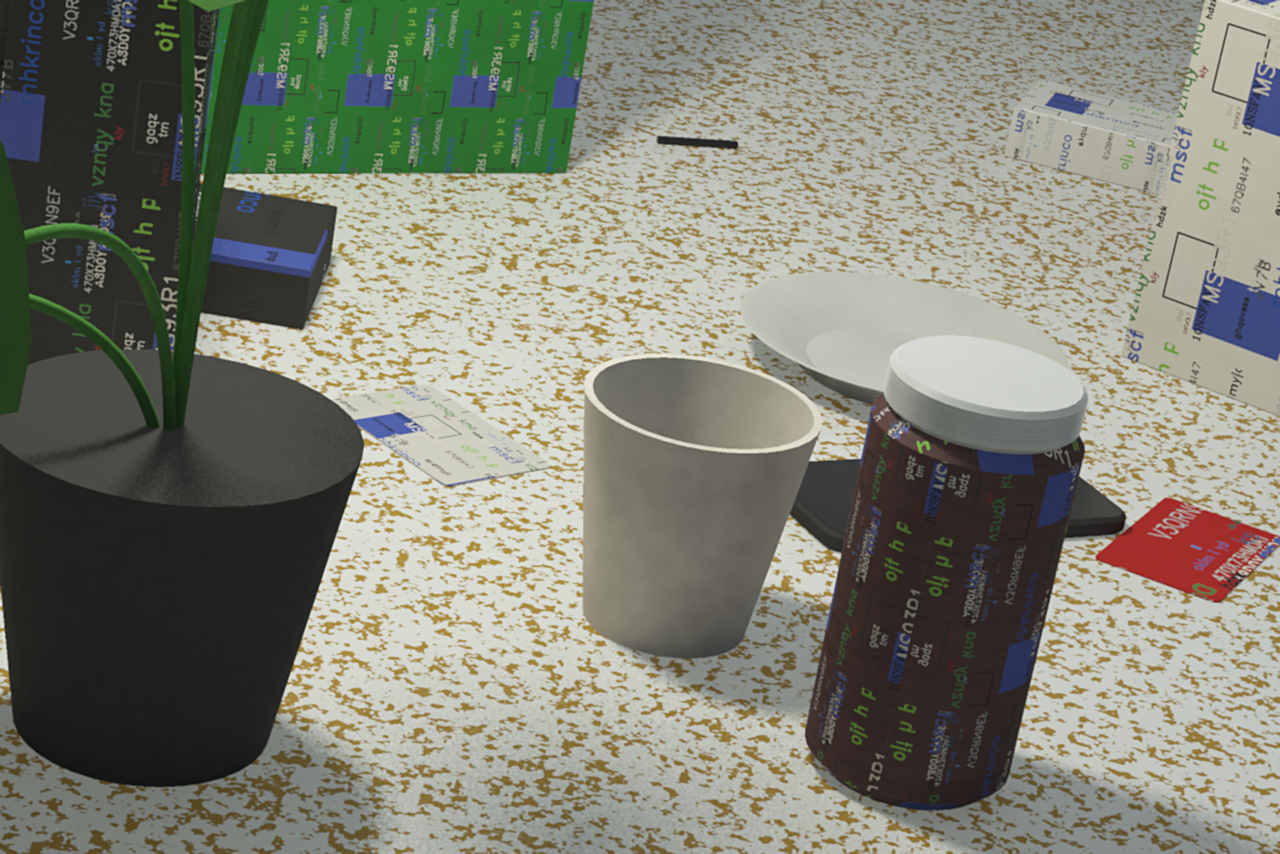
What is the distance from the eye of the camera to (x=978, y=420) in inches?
40.48

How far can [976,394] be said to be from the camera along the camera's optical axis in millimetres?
1037

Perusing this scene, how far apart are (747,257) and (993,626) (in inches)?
21.16

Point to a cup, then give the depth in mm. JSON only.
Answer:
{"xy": [686, 502], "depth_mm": 1127}

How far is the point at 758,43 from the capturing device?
1.921m

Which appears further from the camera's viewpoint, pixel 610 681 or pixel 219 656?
pixel 610 681

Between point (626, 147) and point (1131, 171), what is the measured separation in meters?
0.286

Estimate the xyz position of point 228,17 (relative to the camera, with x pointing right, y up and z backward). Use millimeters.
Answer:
(-194, 193, -1523)

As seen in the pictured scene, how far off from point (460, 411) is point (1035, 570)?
0.350 meters

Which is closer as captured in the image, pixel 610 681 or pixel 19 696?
pixel 19 696

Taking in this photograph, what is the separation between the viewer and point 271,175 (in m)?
1.566

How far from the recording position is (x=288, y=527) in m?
0.984

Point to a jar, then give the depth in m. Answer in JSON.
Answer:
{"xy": [946, 571], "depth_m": 1.046}

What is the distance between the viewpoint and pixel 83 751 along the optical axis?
1014 mm

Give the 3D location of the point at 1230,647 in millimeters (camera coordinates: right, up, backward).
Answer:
(228, -85, -1246)

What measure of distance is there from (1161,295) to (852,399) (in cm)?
17.9

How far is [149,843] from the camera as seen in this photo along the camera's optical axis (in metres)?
0.989

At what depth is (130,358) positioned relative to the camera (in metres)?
1.057

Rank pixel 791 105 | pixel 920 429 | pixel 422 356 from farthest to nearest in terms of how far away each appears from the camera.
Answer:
pixel 791 105
pixel 422 356
pixel 920 429
